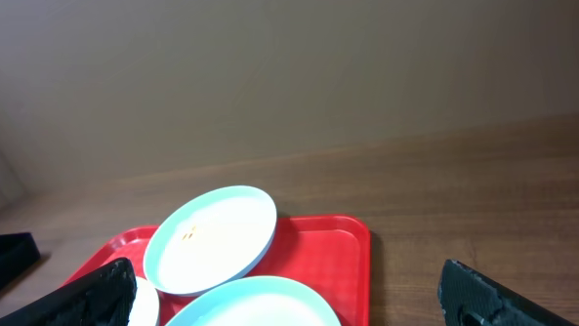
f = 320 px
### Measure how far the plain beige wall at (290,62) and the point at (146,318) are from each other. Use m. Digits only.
0.443

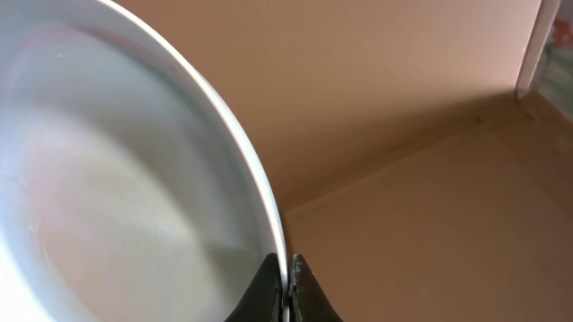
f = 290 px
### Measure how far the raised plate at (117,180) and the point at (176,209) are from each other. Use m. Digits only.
0.032

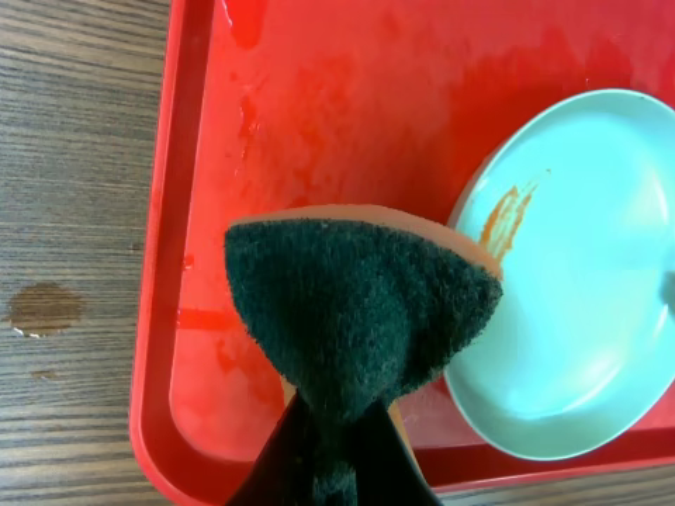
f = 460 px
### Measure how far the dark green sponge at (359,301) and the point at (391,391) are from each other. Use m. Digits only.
0.018

